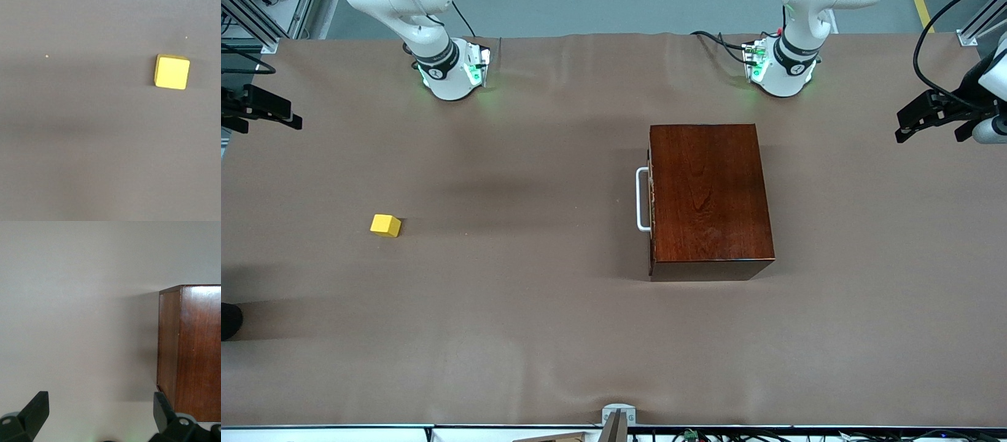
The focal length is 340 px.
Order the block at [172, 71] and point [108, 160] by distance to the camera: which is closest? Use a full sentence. Checking the block at [172, 71] against point [108, 160], the one with less depth is the block at [172, 71].
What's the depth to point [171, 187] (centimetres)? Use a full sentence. Relative to the camera, point [171, 187] sits at a depth of 68.3cm.
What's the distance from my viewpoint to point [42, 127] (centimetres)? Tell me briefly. Point [42, 127] appears at a camera distance of 66.2cm.
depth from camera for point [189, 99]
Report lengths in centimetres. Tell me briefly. Point [189, 99] appears at a camera distance of 63.1cm.
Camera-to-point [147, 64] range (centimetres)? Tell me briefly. The scene depth at point [147, 64] is 61.8cm.
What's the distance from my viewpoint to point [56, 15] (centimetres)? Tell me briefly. From the viewpoint of this photo, point [56, 15] is 60.3cm away.
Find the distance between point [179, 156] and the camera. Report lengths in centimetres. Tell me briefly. The camera is separated from point [179, 156] by 66.4cm.
